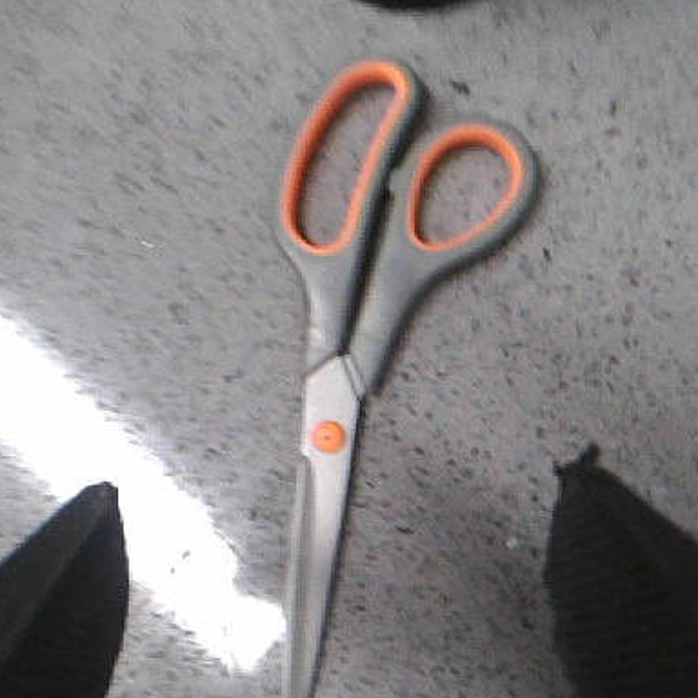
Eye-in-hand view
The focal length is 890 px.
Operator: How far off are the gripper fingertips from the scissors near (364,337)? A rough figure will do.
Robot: The gap between the jaw tips and the scissors near (364,337) is about 6 in.
